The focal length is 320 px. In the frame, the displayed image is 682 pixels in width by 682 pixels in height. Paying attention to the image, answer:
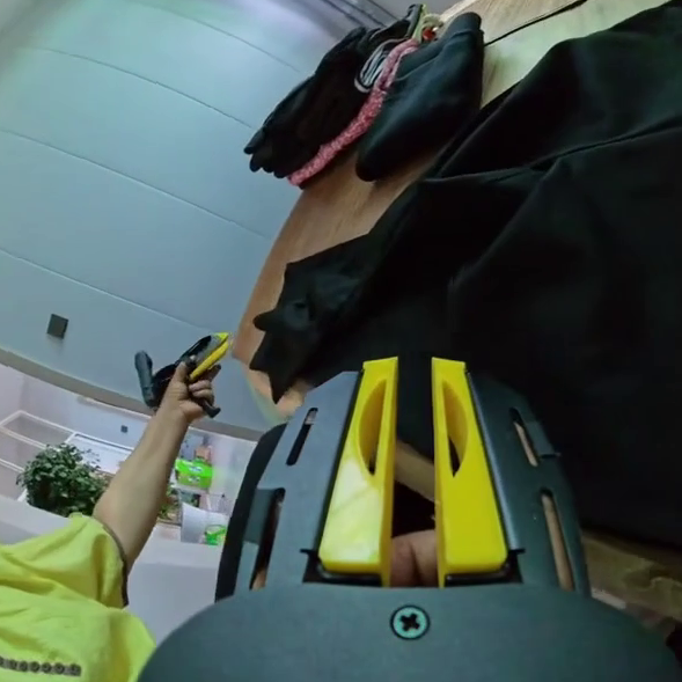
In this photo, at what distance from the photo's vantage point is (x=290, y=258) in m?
0.926

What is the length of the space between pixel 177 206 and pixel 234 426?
3.726ft

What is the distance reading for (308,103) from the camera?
764 mm

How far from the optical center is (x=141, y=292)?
145.4 centimetres

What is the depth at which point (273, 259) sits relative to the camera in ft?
3.522

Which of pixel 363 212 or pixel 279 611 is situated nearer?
pixel 279 611

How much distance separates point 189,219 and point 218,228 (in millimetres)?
158

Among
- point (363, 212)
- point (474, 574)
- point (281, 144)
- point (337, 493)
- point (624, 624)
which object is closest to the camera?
point (624, 624)

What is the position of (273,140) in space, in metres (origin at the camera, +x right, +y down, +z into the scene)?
(-0.234, -0.618, 0.927)

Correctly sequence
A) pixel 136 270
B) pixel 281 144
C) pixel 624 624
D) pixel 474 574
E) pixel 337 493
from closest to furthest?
pixel 624 624, pixel 474 574, pixel 337 493, pixel 281 144, pixel 136 270

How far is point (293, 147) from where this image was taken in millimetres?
940

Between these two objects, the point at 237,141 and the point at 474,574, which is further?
the point at 237,141

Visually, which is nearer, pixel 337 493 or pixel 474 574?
pixel 474 574

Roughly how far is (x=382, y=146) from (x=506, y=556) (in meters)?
0.601

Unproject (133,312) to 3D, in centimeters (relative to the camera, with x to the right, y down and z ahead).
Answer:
(-100.5, -15.8, 144.0)

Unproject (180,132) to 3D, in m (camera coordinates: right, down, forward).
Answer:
(-0.915, -1.112, 1.498)

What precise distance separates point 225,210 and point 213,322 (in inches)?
22.70

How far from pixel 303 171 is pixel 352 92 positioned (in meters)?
0.383

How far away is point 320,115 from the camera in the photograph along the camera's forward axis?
784 mm

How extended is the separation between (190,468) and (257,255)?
3.316 meters

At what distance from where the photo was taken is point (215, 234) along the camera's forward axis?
63.14 inches

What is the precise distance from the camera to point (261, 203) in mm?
1692

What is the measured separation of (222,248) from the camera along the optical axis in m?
1.620
